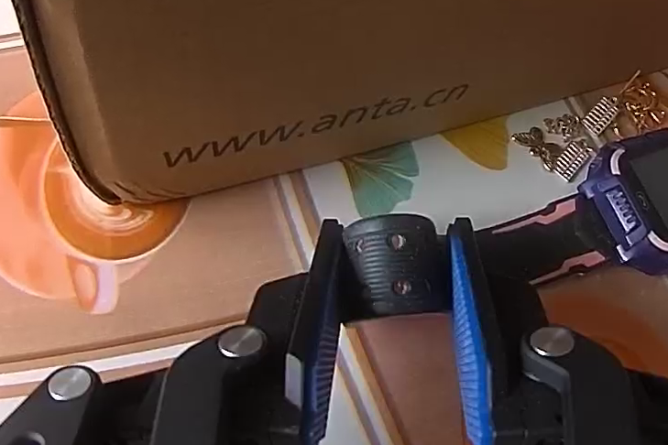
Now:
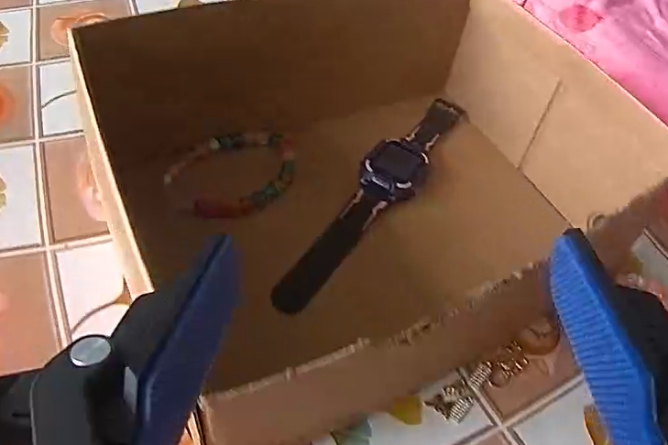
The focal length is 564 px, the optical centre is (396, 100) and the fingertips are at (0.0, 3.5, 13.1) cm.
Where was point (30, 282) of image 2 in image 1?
out of view
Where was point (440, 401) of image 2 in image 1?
[539, 139]
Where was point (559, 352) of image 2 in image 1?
out of view
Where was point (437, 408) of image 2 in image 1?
[535, 150]
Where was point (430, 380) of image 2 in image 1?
[527, 104]
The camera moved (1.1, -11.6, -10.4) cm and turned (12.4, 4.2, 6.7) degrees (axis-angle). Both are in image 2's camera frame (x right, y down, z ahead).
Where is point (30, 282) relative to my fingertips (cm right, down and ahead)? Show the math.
Match in image 1: out of view, so can't triangulate
Depth by eye ≈ 25.6 cm
Right of the camera ≈ -20.6 cm
Down from the camera ≈ 10.3 cm
From the fingertips = (right, down, depth) - fingertips = (-20.6, 10.3, 25.6) - (0.0, 3.5, 13.1) = (-20.6, 6.8, 12.5) cm
Would the fingertips close on that exact spot? no
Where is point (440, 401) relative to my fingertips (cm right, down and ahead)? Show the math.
Match in image 1: (539, 139)
Lens distortion: too large to triangulate
Depth by eye ≈ 26.8 cm
Right of the camera ≈ 2.3 cm
Down from the camera ≈ 16.0 cm
From the fingertips = (right, down, depth) - fingertips = (2.3, 16.0, 26.8) - (0.0, 3.5, 13.1) = (2.3, 12.5, 13.7) cm
Would the fingertips close on that exact spot? no
